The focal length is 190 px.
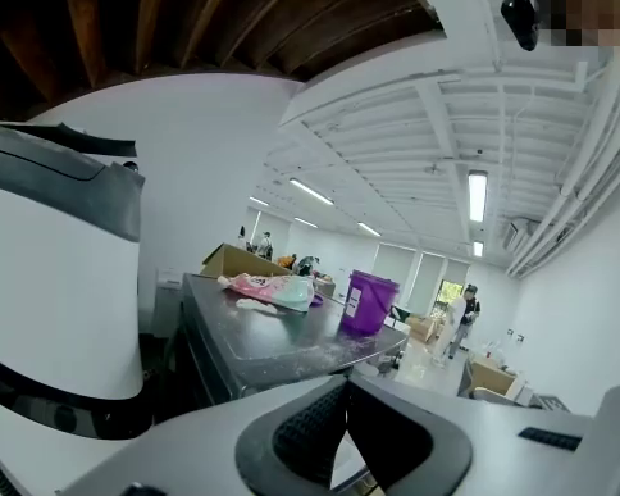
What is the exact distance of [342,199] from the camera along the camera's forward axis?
4039 mm

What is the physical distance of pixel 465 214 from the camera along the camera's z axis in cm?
234.5

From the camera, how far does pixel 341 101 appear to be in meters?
1.527

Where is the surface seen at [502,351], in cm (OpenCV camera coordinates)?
(409.0, 210.1, 251.8)

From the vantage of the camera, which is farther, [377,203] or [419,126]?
[377,203]

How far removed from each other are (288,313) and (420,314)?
14.013 ft

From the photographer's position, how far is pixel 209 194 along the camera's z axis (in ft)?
4.634

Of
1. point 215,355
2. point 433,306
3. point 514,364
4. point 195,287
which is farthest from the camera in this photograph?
point 433,306

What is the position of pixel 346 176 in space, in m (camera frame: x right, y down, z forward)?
(0.573, -1.199, 3.141)

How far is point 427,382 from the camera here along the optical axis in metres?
1.975

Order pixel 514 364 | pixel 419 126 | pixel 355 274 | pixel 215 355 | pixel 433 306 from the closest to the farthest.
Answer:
pixel 215 355, pixel 355 274, pixel 419 126, pixel 514 364, pixel 433 306

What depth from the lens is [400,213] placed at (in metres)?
3.642

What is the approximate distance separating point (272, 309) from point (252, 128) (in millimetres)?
1553

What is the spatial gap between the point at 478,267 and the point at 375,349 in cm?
494.7

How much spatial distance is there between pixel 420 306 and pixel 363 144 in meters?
3.504

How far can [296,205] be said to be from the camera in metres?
4.236

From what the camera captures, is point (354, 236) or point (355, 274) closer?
point (355, 274)

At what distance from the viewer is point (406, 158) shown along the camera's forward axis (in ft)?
7.083

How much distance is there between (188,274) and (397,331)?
72.5cm

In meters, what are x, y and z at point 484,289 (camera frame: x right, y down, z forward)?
(4.057, 0.825, 3.358)

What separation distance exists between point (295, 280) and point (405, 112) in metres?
1.944

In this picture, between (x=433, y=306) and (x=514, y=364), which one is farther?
(x=433, y=306)

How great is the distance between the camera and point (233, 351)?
0.253 metres
